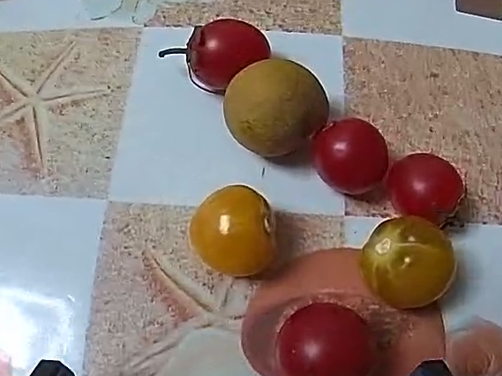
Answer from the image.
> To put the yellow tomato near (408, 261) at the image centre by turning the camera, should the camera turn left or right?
right
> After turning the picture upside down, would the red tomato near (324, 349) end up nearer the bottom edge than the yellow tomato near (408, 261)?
no
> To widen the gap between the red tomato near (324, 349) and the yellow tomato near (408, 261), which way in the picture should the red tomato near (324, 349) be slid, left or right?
left
